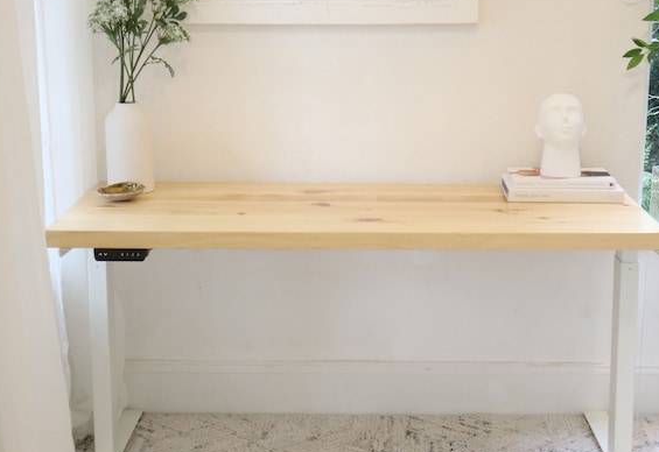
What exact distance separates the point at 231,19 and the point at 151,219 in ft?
2.05

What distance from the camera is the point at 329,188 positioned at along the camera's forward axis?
8.47 feet

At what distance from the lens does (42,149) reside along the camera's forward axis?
238 centimetres

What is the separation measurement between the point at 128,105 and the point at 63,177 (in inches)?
9.6

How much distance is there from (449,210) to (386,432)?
0.72m

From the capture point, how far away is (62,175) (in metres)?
2.47

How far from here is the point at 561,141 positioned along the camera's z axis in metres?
2.44

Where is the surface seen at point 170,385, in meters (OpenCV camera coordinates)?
(-0.45, 0.45, 2.82)

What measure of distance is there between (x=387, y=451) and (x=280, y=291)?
0.53 metres

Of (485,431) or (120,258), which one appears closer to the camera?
(120,258)

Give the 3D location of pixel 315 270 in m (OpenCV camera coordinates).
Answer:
(-0.04, 0.12, 2.76)

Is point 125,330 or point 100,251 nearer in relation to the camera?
point 100,251

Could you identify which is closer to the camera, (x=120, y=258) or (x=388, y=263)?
(x=120, y=258)

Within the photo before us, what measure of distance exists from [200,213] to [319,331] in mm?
653

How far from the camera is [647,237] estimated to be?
2.11 meters

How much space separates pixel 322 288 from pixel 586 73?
910 millimetres

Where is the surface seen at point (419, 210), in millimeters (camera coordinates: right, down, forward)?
(212, -37, 2347)

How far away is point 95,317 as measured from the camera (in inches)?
94.7

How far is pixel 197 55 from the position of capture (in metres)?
2.60

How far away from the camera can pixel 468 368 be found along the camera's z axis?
2796mm

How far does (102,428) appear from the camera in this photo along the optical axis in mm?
2462
